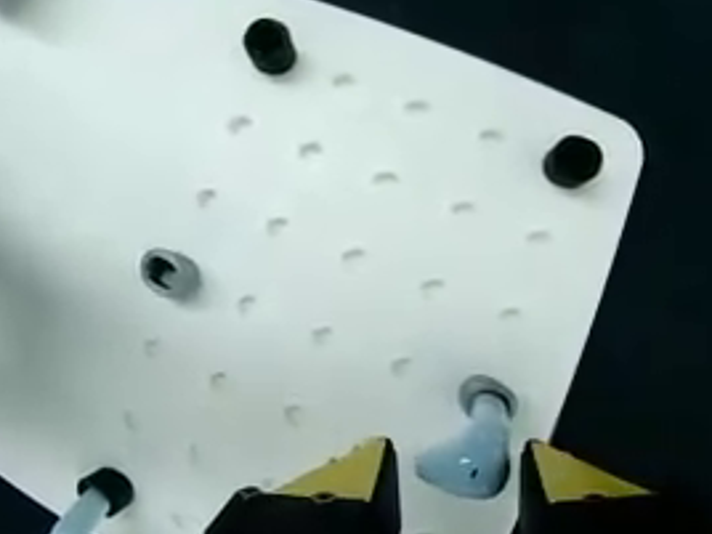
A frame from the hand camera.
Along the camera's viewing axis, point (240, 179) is 5.4 inches out.
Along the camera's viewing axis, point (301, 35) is 5.4 inches out.
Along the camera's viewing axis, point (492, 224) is 5.2 inches out.
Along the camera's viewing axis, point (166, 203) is 5.4 inches out.
